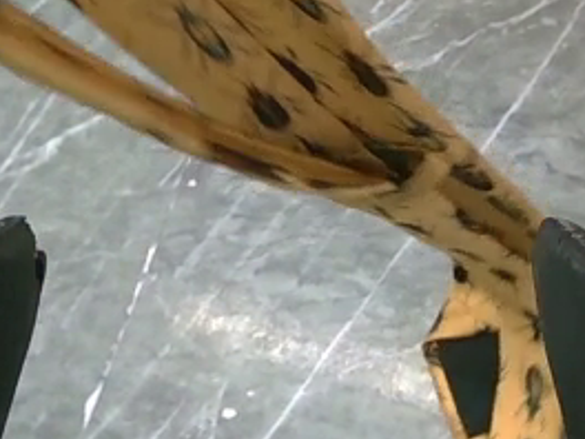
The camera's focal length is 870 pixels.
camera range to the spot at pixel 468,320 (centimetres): 42
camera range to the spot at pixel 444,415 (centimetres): 42
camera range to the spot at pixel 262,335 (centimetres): 48
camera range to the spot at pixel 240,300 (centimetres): 49
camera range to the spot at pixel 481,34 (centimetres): 49
